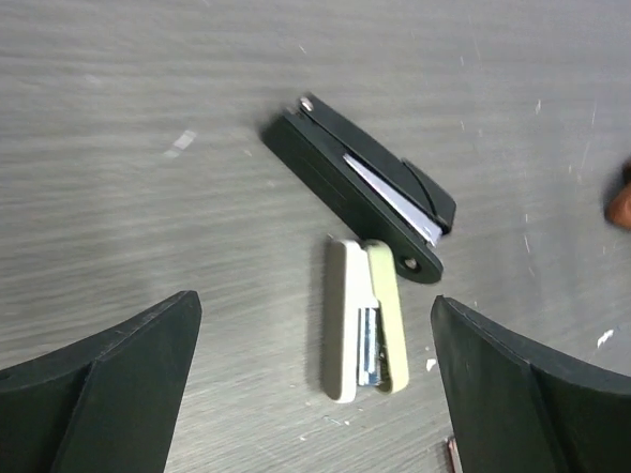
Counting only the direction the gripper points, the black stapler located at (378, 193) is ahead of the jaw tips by 13 centimetres.
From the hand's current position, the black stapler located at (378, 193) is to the right.
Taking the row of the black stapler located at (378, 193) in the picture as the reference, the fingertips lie below it.
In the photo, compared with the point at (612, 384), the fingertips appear higher.
